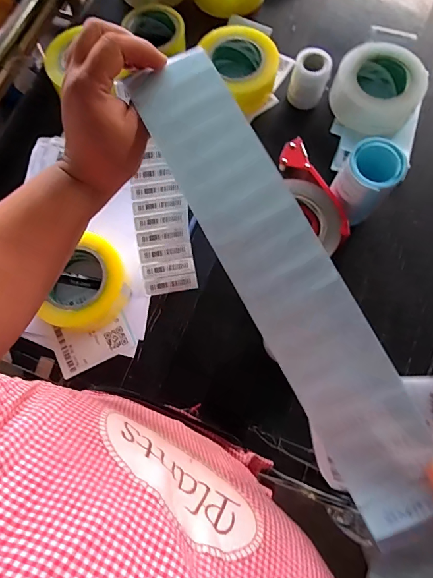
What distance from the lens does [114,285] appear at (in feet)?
1.528

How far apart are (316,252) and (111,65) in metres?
0.209

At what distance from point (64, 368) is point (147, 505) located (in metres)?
0.314

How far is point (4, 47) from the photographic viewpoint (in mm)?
541

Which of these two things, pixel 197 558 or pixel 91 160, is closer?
pixel 197 558

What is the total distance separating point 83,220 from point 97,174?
4.5 cm

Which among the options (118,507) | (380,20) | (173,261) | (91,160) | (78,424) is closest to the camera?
(118,507)

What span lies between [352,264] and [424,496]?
0.312m

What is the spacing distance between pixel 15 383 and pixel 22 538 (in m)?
0.103

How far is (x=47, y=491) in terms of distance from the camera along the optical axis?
19.3 centimetres

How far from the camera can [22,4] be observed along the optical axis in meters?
0.553

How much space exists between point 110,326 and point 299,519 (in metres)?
0.440

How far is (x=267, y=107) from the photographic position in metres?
0.594

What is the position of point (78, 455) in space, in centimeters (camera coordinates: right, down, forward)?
(-8.2, 9.8, 22.0)

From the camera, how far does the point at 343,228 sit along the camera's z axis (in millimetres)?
488

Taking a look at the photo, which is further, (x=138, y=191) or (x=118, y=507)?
(x=138, y=191)

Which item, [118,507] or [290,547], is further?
[290,547]

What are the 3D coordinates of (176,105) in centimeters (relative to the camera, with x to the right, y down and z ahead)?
(-3.3, -14.9, 30.6)

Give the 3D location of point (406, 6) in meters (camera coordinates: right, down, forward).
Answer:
(0.318, -0.474, 0.653)

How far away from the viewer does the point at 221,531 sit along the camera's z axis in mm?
246

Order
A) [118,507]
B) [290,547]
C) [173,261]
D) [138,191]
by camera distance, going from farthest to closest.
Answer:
1. [173,261]
2. [138,191]
3. [290,547]
4. [118,507]

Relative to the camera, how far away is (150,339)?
0.496 m

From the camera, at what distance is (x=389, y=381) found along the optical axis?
0.272 m
